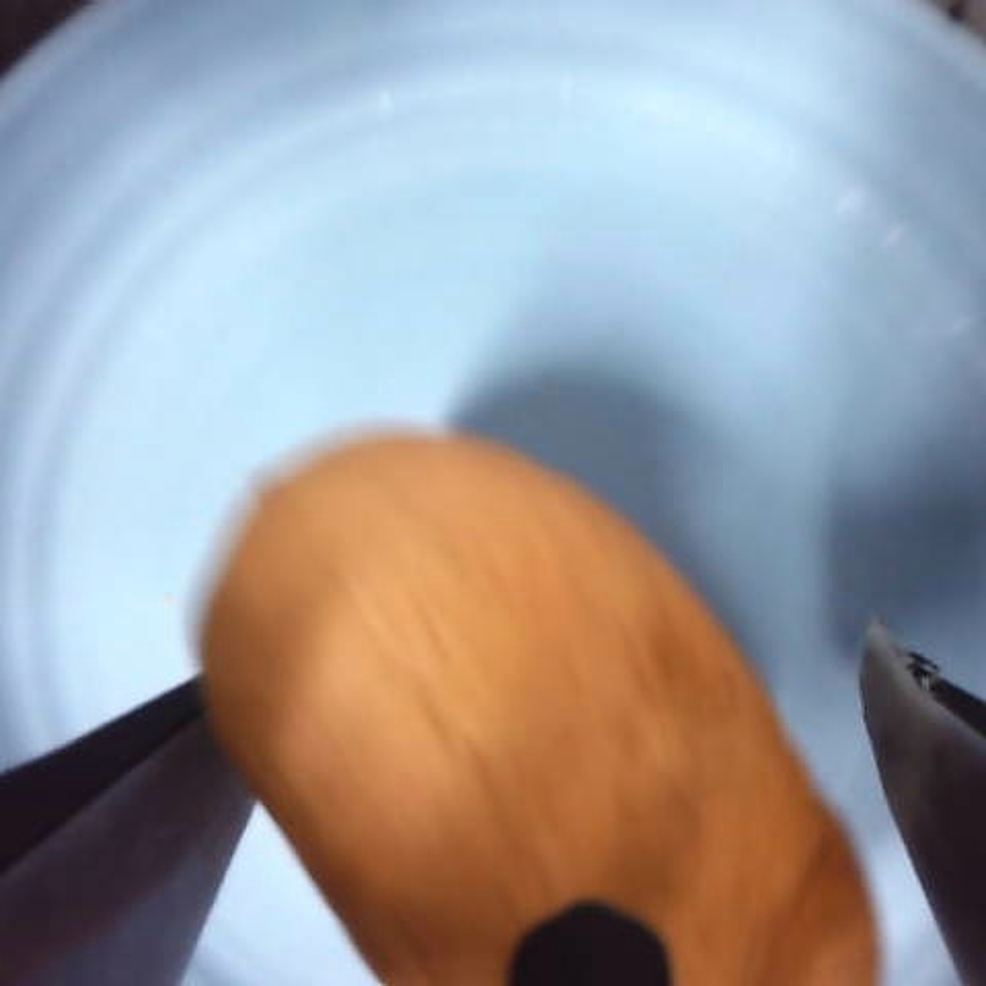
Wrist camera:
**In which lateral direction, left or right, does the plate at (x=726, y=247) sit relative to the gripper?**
right

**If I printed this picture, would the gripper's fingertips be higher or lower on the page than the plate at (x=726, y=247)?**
lower

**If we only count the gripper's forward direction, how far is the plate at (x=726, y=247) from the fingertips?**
1.0 inches

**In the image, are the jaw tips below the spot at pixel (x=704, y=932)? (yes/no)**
no

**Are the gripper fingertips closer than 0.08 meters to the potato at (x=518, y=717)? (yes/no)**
yes

